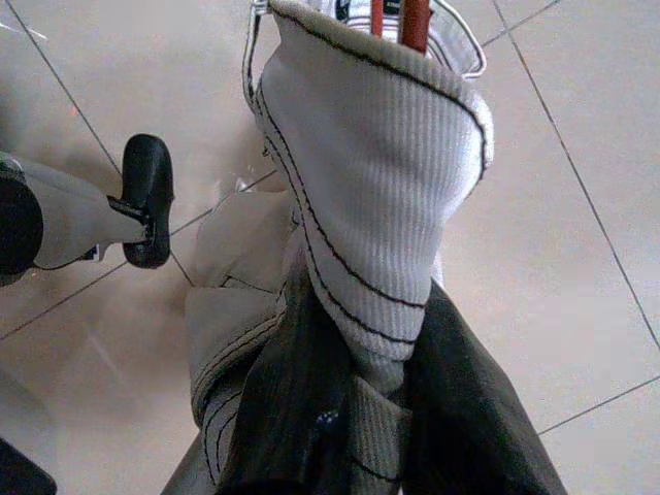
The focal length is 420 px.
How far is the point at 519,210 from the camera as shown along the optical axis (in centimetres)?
63.3

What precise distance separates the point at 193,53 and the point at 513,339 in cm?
65.0

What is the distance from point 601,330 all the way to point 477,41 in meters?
0.497

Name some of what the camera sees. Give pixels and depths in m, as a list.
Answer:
- white ribbed garment [382,196]: 0.057 m

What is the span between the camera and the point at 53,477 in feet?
2.319

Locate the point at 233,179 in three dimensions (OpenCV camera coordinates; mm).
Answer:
(-146, -96, 610)

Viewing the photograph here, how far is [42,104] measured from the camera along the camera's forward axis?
1.932ft

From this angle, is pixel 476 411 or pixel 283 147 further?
pixel 283 147

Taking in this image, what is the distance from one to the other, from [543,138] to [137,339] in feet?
2.272

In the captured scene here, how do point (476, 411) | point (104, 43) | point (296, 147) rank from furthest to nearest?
point (104, 43) > point (296, 147) > point (476, 411)

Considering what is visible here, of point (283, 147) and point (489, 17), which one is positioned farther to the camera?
point (489, 17)

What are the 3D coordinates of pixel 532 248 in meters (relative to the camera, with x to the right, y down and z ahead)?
(0.311, 0.004, 0.646)

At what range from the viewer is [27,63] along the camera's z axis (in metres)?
0.579

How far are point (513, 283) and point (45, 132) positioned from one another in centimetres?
73.8

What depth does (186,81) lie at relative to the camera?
579 mm

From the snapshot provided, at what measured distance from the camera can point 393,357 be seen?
2.41 inches

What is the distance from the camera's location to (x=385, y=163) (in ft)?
0.184

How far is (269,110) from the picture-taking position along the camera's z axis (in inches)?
3.46
